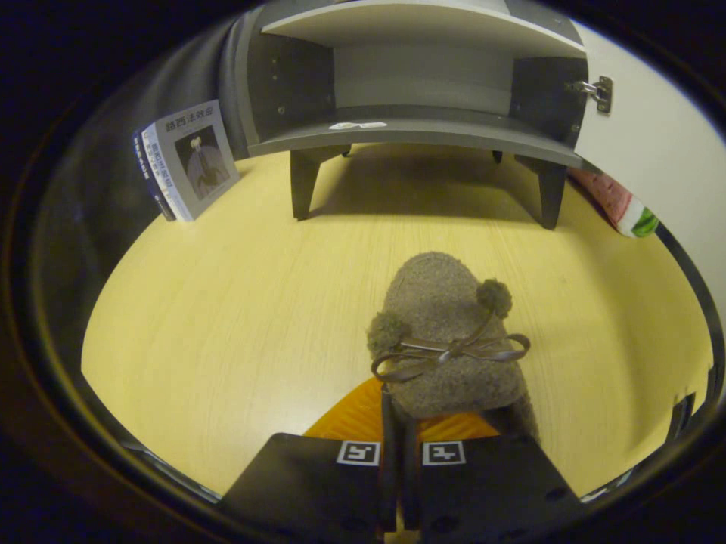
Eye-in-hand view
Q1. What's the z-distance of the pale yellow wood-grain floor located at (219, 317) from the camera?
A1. approximately 23.0 cm

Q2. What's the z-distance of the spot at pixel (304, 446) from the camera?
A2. approximately 6.4 cm

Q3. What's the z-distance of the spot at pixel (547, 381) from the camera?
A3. approximately 14.4 cm

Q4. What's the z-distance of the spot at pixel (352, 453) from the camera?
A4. approximately 6.0 cm

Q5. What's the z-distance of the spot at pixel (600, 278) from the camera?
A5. approximately 19.5 cm

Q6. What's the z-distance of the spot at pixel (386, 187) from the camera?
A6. approximately 34.2 cm

